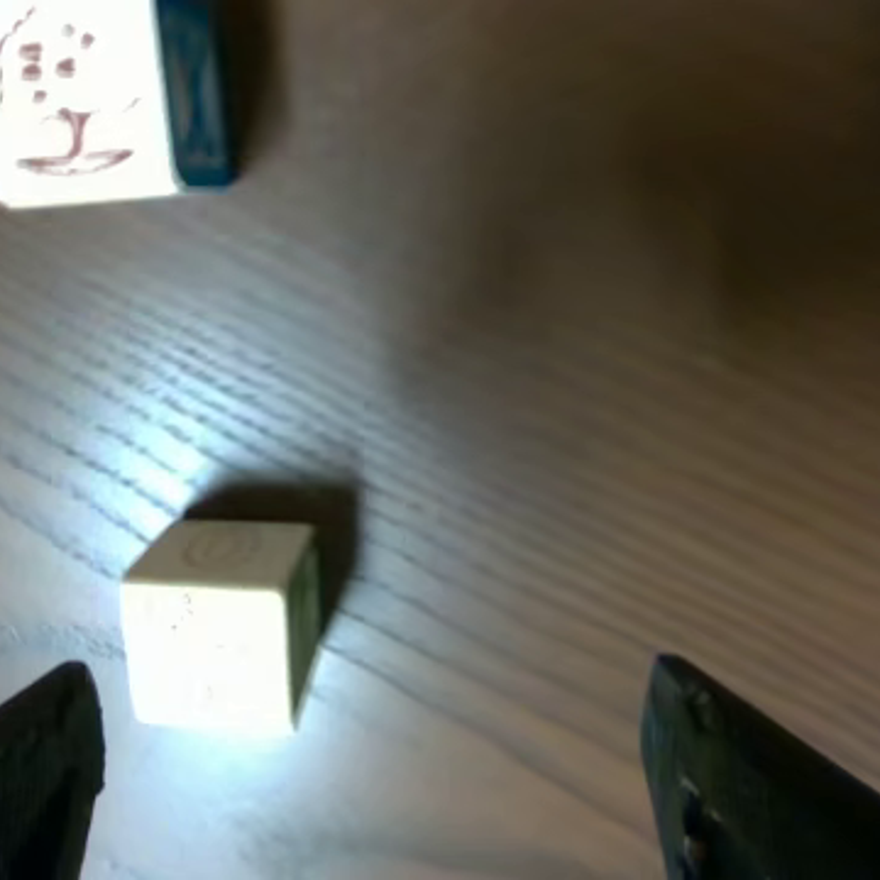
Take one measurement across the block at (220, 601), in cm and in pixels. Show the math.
Real size ≈ 3.9 cm
Endpoints: (220, 521), (220, 729)
Size in pixels = 729 - 521 = 208 px
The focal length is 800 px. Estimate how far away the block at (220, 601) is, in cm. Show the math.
Depth = focal length × real size / size in pixels = 800 × 3.9 / 208 = 15.0 cm
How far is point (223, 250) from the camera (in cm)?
15.0
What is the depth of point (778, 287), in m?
0.14
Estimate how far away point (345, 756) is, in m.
0.18
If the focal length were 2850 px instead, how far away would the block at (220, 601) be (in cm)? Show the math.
Depth = focal length × real size / size in pixels = 2850 × 3.9 / 208 = 53.4 cm
